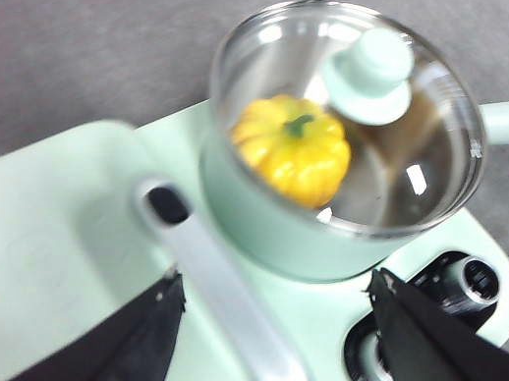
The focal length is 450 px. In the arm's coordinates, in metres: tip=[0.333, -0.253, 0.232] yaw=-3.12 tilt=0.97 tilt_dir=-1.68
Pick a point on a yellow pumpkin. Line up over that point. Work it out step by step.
Yellow pumpkin: at (292, 151)
Where the gripper would land: (246, 336)
Offset right in the image: about 0.024 m
Offset up in the image: about 0.111 m
Image right, in the arm's axes = (cos(yaw), sin(yaw)) = (cos(-3.12), sin(-3.12)) = (-1.000, -0.022)
Image up, in the arm's axes = (-sin(yaw), cos(yaw)) = (0.022, -1.000)
Move = offset right * image right + offset up * image up = 0.024 * (-1.000, -0.022) + 0.111 * (0.022, -1.000) = (-0.022, -0.112) m
Goal = tip + move = (0.333, -0.253) + (-0.022, -0.112) = (0.311, -0.365) m
Distance to move = sqrt((-0.022)^2 + (-0.112)^2) = 0.114 m
Lined up before the move (within 0.02 m)? 0.114 >= 0.02, so no
